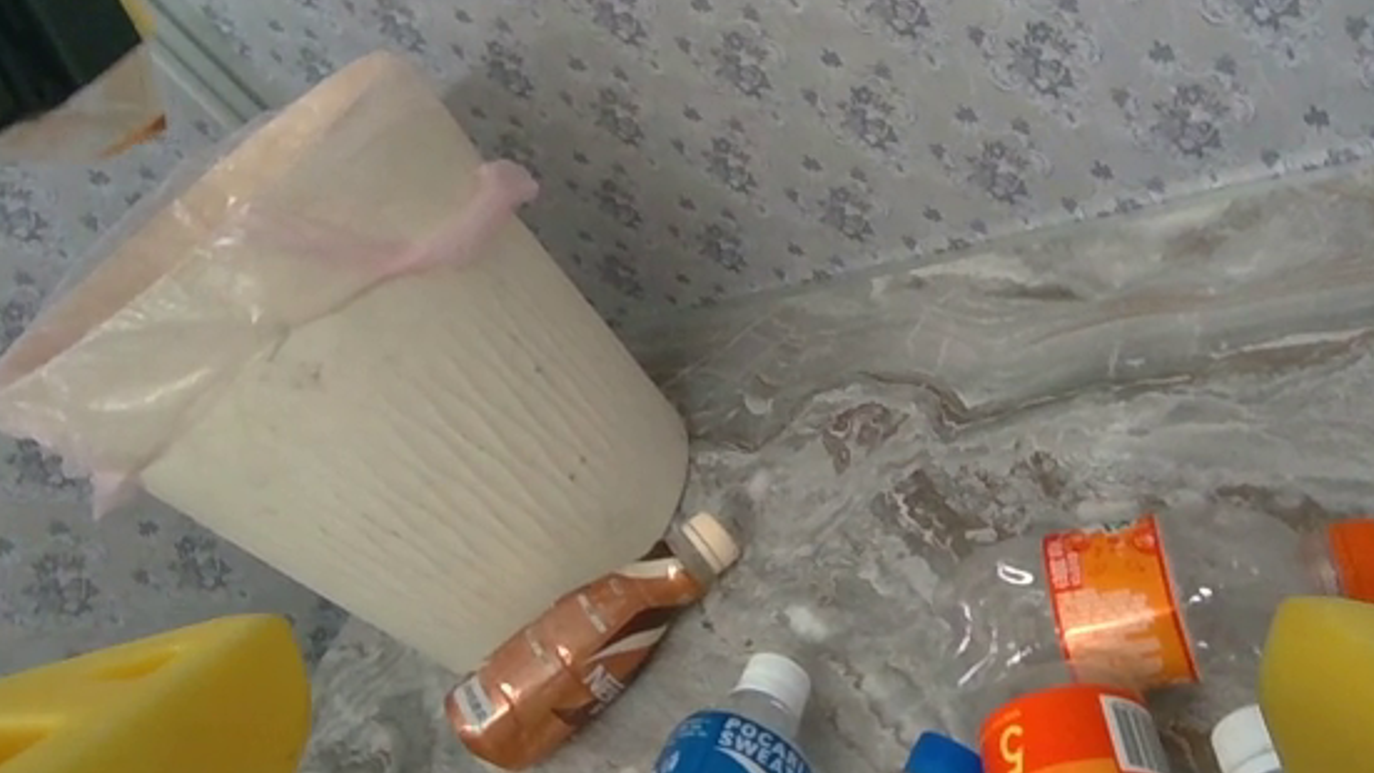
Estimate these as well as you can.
Prompt: Would turning the camera to the left make the bin at (400, 437) drift toward the edge of the frame?
A) no B) yes
Response: A) no

Prompt: Tapping the bin at (400, 437) on its right edge sends it which way, toward the centre or away from the centre of the image?
A) toward the centre B) away from the centre
Response: B) away from the centre

